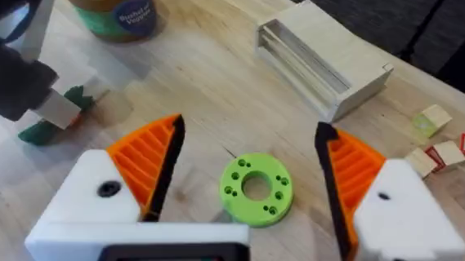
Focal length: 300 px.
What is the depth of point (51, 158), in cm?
39.5
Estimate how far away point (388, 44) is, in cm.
172.5
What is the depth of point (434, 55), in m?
1.71
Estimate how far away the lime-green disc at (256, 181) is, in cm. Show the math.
Physical size: about 8.7 cm
Edges: (256, 153), (256, 226)
Size in the image = 226 - 153 = 73 px
Depth = focal length * physical size / size in the image = 300 * 8.7 / 73 = 35.8 cm
